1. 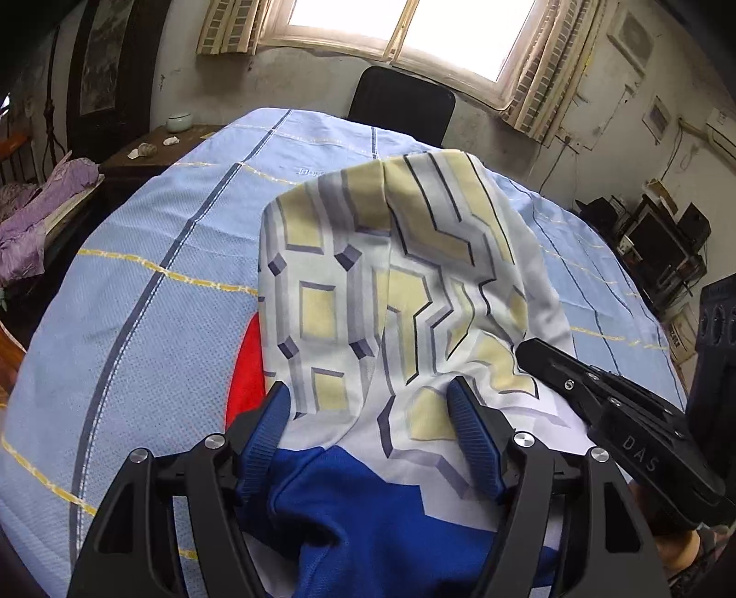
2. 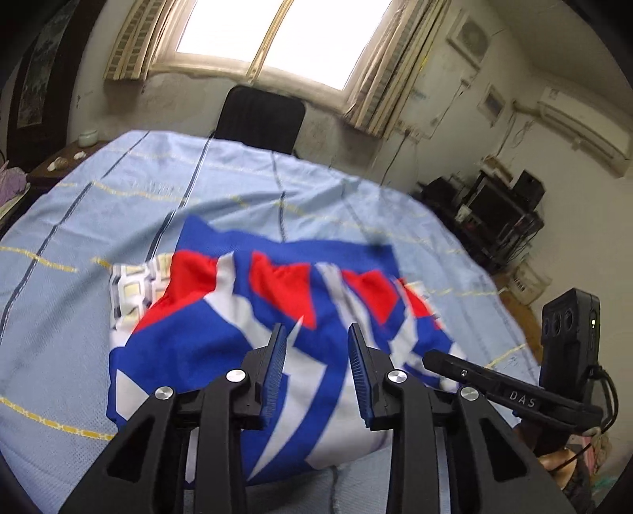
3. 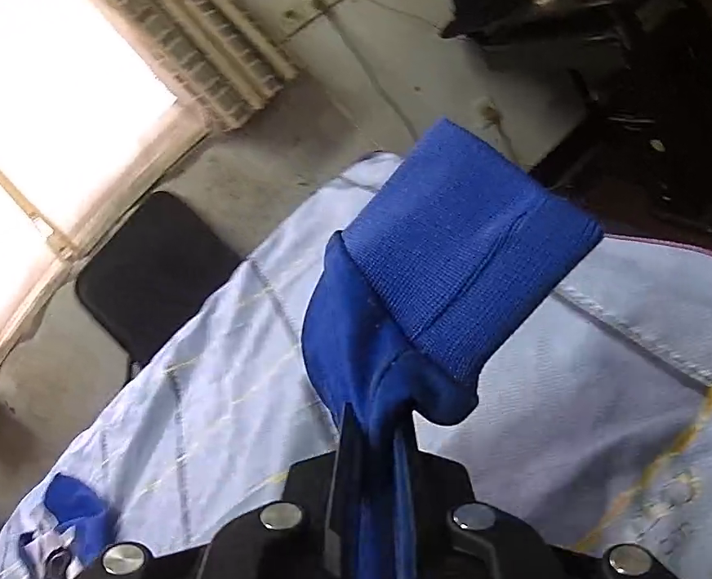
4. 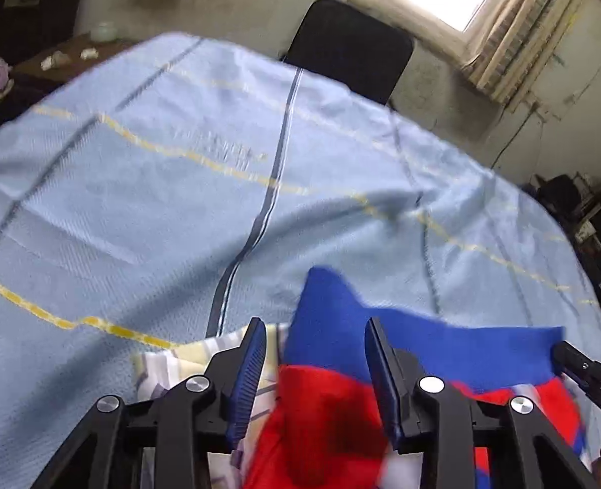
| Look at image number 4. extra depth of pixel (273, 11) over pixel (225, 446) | 33.6 inches |
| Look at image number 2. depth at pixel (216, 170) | 15.8 inches |
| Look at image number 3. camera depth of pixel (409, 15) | 51.4 inches |
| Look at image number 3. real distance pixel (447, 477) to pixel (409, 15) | 58.2 inches |
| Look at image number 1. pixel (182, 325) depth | 5.6 inches |
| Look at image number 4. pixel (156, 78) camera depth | 11.1 inches |
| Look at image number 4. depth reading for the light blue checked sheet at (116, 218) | 6.6 inches |
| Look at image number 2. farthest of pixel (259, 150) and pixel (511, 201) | Pixel (511, 201) |
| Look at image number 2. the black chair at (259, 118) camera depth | 41.1 inches |
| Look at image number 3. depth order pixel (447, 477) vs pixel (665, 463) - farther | Pixel (665, 463) |
